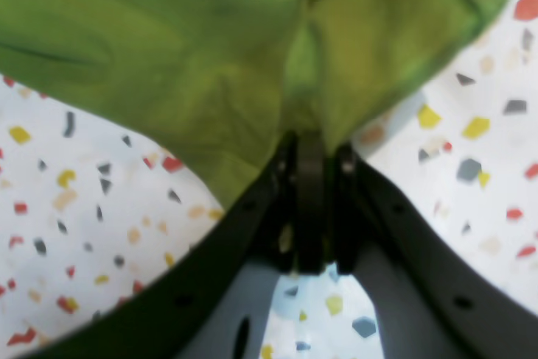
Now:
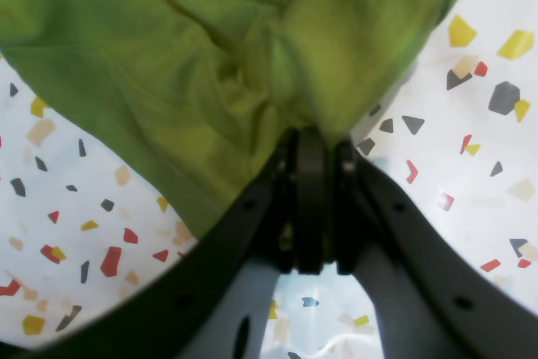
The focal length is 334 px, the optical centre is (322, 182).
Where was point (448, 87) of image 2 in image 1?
[420, 158]
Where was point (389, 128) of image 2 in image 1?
hidden
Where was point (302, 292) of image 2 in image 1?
[296, 337]
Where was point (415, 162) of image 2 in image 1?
hidden
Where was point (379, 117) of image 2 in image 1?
hidden
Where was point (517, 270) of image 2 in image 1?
hidden
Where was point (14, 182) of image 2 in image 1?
[34, 241]
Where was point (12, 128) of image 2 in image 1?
[34, 194]
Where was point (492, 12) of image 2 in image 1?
[455, 96]
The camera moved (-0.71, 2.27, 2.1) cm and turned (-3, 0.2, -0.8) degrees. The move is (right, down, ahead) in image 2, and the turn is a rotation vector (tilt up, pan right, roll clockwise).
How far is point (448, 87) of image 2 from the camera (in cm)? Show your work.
Match in image 1: (420, 158)
Lens distortion: small
With the camera's turn undone = (420, 158) rotated by (3, -0.2, 0.8) degrees = (420, 142)
Disparity in y = 142 - 87 = 55 px
Pixels from centre = 142 - 182 = -40 px
Depth = (focal length * move down - pixels from centre * move ahead) / disparity = (334 * 2.27 - (-40) * 2.1) / 55 = (758.18 - (-84)) / 55 = 842.18 / 55 = 15.3 cm
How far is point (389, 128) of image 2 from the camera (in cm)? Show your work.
Match in image 1: hidden, so can't triangulate
Depth: about 16.1 cm
